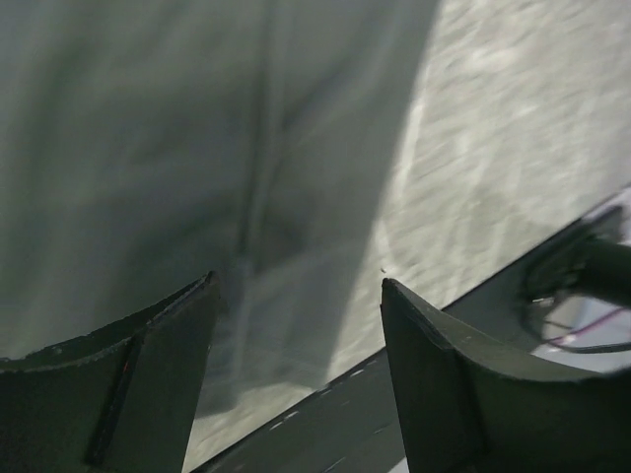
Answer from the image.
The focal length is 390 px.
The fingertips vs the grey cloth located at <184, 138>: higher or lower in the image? In the image, the fingertips appear lower than the grey cloth located at <184, 138>.
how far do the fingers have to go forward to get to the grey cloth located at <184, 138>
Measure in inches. Roughly 2.0 inches ahead of the tips.
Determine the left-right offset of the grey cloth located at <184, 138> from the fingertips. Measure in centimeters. I'd say 4.8 centimeters left.
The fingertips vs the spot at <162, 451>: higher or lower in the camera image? The fingertips are higher in the camera image.
